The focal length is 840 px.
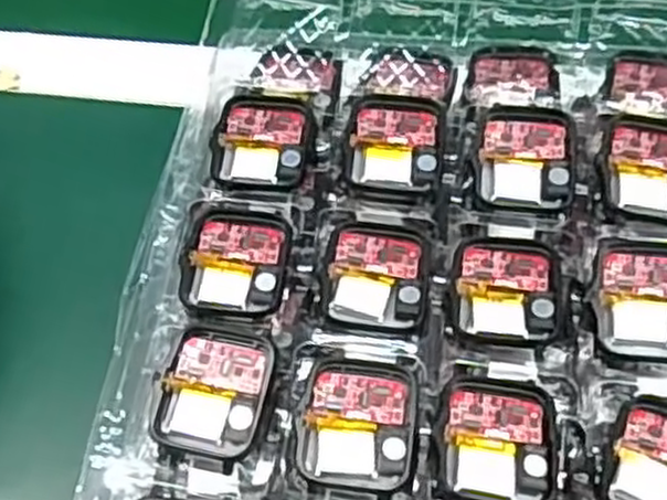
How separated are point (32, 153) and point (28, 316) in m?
0.096

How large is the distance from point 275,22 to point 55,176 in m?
0.142

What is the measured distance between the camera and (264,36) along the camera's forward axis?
1.194 feet

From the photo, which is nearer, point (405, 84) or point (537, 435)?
point (537, 435)

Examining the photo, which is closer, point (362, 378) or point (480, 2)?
point (362, 378)

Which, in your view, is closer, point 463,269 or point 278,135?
point 463,269

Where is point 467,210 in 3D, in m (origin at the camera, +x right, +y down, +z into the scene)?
(0.052, -0.015, 0.326)

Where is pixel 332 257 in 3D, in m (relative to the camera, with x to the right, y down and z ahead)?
(0.000, 0.003, 0.305)

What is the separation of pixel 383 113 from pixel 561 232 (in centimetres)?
8.2

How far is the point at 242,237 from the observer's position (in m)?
0.313

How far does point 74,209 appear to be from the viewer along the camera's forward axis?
411mm

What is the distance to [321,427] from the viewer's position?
27.3cm

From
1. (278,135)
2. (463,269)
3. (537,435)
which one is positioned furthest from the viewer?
(278,135)

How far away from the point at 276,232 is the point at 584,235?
0.116m

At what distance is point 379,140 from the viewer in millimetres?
327

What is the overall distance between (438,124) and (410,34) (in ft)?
0.171

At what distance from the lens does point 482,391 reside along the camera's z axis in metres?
0.279

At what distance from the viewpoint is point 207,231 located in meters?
0.314

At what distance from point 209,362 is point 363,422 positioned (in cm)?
5.6

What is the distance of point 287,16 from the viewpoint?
366 mm

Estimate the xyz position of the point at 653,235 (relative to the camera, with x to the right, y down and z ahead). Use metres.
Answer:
(0.118, -0.005, 0.315)

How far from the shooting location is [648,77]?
0.354m

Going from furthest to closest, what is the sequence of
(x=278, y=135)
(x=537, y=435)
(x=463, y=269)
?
(x=278, y=135) → (x=463, y=269) → (x=537, y=435)
